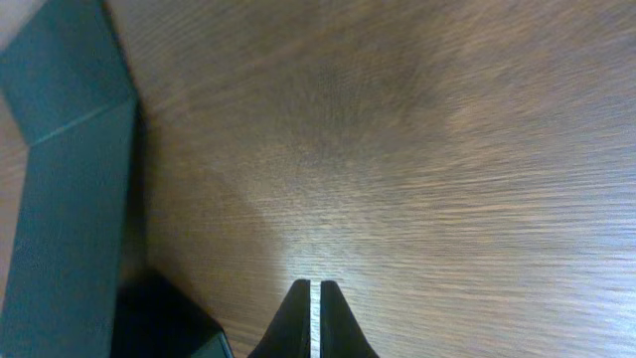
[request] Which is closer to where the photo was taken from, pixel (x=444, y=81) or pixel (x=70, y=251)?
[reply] pixel (x=444, y=81)
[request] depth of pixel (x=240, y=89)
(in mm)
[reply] 153
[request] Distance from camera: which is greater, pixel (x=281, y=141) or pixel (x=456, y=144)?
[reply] pixel (x=281, y=141)
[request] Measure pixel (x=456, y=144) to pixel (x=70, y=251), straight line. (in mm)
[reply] 242
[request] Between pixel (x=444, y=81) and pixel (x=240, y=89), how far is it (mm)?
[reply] 91
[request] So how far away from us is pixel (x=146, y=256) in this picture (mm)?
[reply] 252
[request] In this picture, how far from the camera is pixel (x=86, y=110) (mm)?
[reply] 231
